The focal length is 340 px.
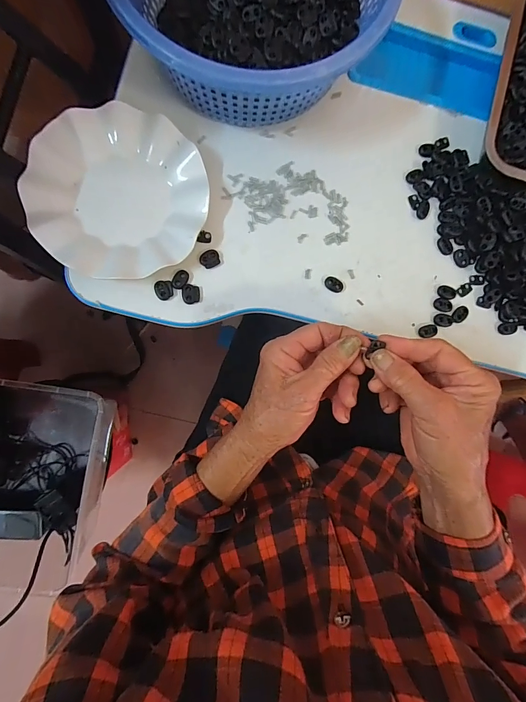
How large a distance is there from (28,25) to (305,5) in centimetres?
35.9

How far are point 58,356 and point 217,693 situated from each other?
3.628 feet

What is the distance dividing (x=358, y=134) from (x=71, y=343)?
1.047 metres

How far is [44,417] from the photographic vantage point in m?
0.646

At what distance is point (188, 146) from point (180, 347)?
0.745m

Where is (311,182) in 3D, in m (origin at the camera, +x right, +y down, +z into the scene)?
(0.056, -0.194, 0.394)

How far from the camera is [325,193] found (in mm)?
395

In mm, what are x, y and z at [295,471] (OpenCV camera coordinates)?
(38, 142, 403)

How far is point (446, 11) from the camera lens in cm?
43.7

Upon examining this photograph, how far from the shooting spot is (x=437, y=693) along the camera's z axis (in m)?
0.208

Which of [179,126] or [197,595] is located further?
[179,126]

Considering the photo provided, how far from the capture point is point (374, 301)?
15.46 inches

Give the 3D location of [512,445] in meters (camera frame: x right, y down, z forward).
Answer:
(0.760, 0.289, 1.041)

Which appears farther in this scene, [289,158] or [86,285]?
[289,158]

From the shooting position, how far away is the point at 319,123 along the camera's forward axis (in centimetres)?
39.9

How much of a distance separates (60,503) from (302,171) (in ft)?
2.032

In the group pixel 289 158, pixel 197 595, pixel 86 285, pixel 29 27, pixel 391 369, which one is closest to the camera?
pixel 391 369

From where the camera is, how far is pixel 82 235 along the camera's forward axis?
0.362m

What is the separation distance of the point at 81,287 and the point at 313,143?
310 mm

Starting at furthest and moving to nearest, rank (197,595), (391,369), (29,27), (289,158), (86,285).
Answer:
1. (29,27)
2. (289,158)
3. (86,285)
4. (197,595)
5. (391,369)

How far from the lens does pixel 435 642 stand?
23.4 centimetres

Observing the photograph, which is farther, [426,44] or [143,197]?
[426,44]

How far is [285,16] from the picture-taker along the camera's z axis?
34.9 centimetres
